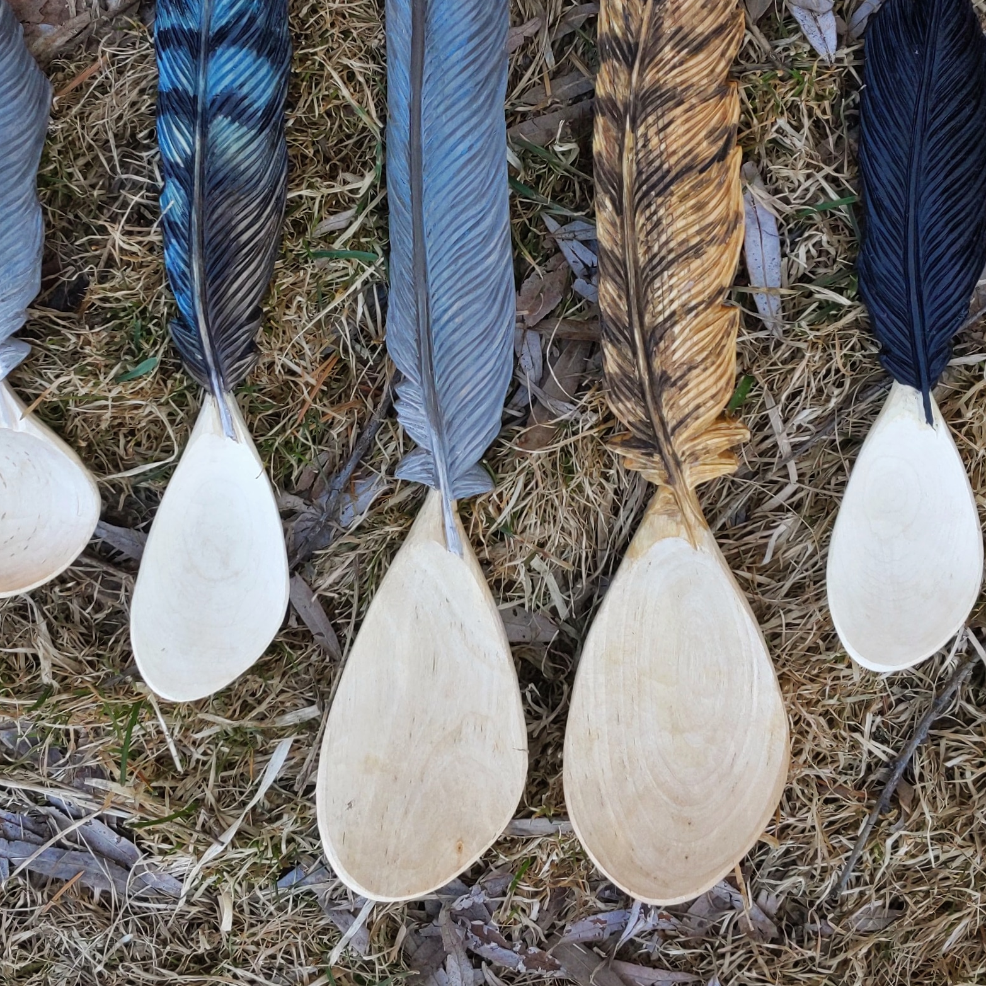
Judge whether the pale unfinished wood bowl at 675,721 lies more than 20 centimetres away from the camera. Yes or no?
Yes
depth of the tan barred feather carving at 668,188
33.5 centimetres
Tell me the distance between the tan barred feather carving at 668,188 and the pale unfinished wood bowl at 675,721.
15.6 centimetres
Work out how far pixel 399,25 is from the camera's viewpoint.
33.9 centimetres
What depth does the camera see the thin stick at 907,758 at?
36.5 centimetres
Give an estimate of the distance between pixel 265,283 and the thin stick at 907,758.
24.5 centimetres
